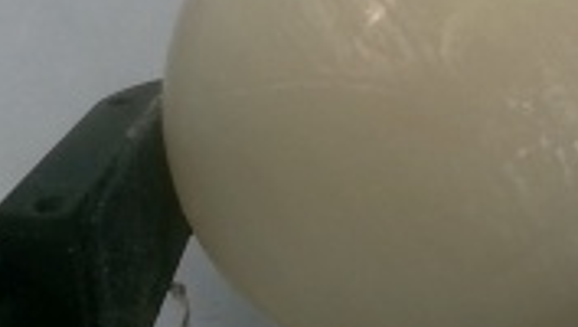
How far from the camera would you say pixel column 60, row 269 is? Use meters. Return JSON. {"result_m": 0.071}
Judging from the image, how far is pixel column 442, row 40 from pixel column 1, row 17? Use meters. Return JSON. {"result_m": 0.091}
Who's closer to the camera, pixel column 1, row 17 or pixel column 491, row 289? Return JSON. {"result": "pixel column 491, row 289"}
Tell me the distance between pixel column 367, row 50 and pixel column 491, row 289. Use meters. Return JSON. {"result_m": 0.027}
Give an estimate of the distance between pixel column 452, row 194 and pixel column 60, row 269. Use meters. Return JSON. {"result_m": 0.038}
Camera-to-pixel column 367, row 50 range? Use meters. Return JSON. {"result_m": 0.068}
What's the depth of pixel column 73, row 80 in this frame? Use meters. Return JSON. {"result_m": 0.127}
